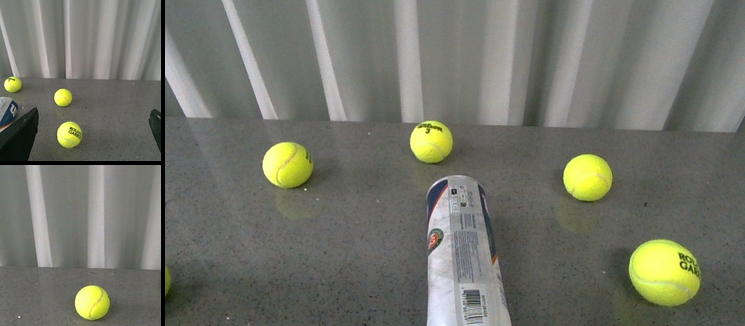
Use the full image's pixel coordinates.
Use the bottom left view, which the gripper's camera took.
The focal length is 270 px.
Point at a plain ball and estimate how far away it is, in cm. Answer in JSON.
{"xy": [91, 302], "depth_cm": 49.6}
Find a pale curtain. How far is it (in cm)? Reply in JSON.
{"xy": [94, 185], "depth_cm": 60.5}
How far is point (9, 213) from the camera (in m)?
0.651
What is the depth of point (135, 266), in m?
0.732
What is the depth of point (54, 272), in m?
0.687
